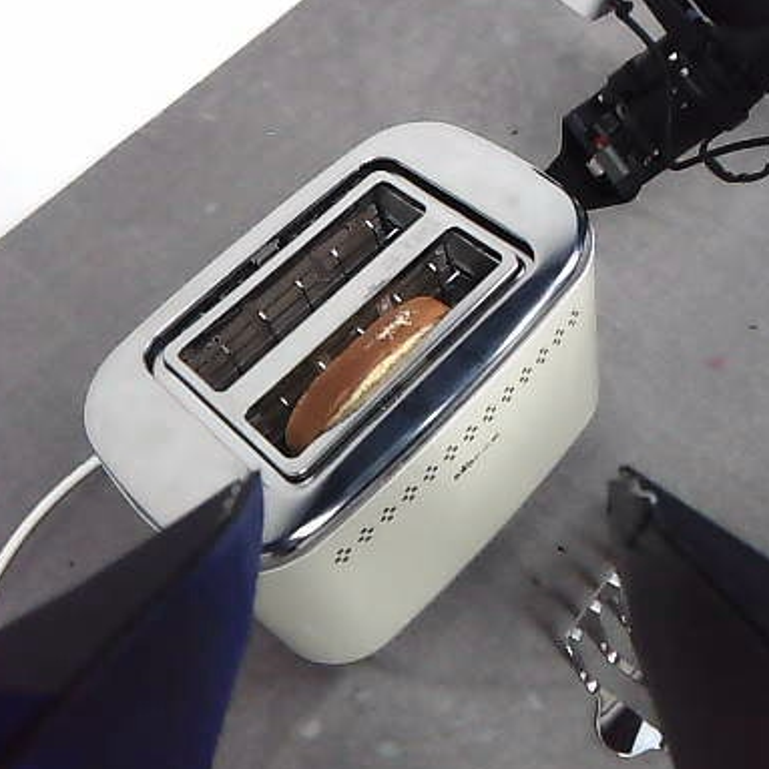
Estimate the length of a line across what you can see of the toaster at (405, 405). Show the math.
Physical size ≈ 21.3 cm
Opposite edges: (240, 240), (512, 512)
Size in the image = √((512 - 240)² + (512 - 240)²) = 385 px
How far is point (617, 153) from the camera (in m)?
0.577
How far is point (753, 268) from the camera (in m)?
0.627
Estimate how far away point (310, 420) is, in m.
0.406
